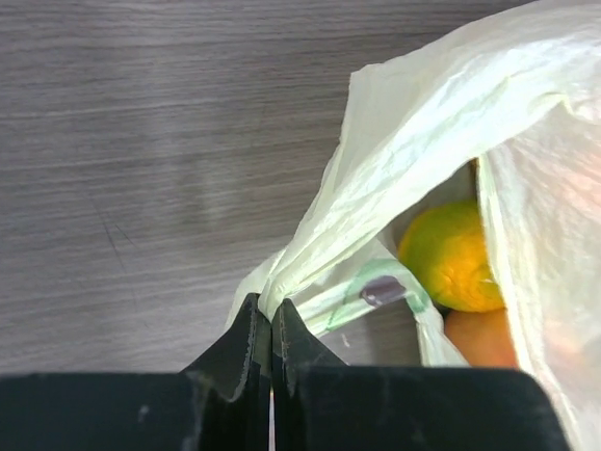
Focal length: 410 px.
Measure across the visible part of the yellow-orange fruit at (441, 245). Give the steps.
Actual size ≈ 5.8 cm
Opposite edges: (432, 208), (458, 309)
Size in pixels = √((458 - 432)² + (309 - 208)²) = 104 px
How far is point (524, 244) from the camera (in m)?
0.194
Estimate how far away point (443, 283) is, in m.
0.213
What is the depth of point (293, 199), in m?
0.232
